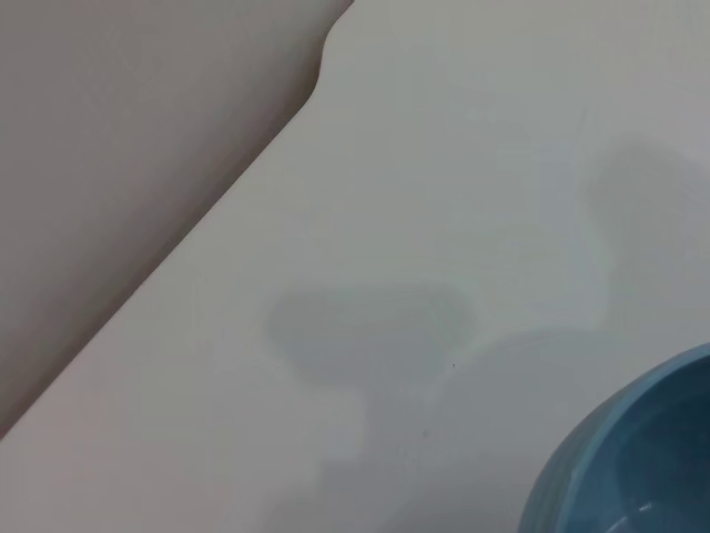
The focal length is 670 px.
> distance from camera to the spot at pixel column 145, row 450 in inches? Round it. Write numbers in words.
fourteen inches
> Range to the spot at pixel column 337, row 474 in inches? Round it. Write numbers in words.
thirteen inches
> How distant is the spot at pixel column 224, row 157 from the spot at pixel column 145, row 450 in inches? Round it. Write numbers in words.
eight inches
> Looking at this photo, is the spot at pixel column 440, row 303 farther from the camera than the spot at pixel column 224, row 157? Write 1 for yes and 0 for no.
0
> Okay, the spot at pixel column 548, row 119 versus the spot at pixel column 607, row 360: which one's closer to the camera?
the spot at pixel column 607, row 360
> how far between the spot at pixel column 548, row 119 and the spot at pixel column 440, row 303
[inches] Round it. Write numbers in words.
five inches
